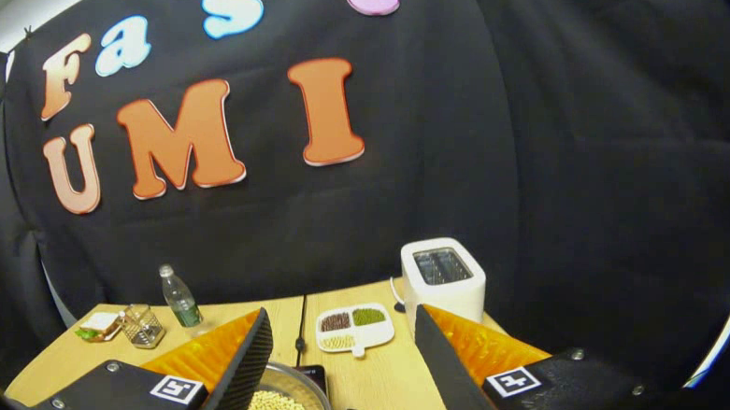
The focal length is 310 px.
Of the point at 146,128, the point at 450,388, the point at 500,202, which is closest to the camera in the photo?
the point at 450,388

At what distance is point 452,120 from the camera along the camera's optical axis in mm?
761

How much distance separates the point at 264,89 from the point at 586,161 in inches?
33.30

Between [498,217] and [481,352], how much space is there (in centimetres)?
82.3

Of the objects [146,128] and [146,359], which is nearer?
[146,359]

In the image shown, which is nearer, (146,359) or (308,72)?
(146,359)

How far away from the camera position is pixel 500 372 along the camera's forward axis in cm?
8.3

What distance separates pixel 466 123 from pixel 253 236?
2.207 ft

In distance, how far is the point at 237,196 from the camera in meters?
0.707

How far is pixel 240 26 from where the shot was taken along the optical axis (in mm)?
614

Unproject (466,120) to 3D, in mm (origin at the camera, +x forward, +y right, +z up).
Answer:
(768, 289, 261)

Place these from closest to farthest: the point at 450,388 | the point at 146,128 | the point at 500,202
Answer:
the point at 450,388 → the point at 146,128 → the point at 500,202

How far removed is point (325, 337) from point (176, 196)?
0.546 metres

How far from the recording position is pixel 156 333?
532 millimetres

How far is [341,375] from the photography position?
43.3 cm

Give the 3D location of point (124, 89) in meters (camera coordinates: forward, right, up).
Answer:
(0.574, -0.671, 0.358)

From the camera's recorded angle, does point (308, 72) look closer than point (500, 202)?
Yes

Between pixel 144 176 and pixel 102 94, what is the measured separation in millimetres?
334

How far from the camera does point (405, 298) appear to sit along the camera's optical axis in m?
0.567

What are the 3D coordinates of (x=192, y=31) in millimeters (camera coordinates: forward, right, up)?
(586, -470, 539)

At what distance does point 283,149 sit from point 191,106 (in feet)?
0.937

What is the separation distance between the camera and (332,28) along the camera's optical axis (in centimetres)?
66.0

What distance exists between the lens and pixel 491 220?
83.9 centimetres
